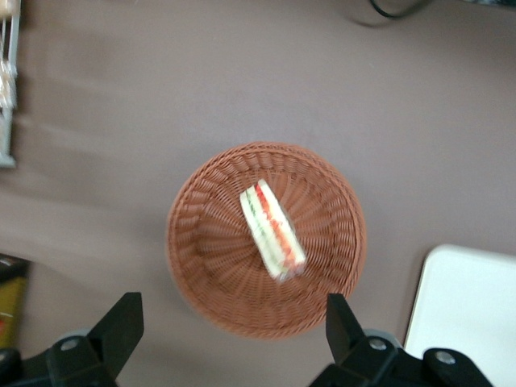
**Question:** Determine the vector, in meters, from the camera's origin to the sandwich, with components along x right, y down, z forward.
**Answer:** [0.015, 0.041, 0.407]

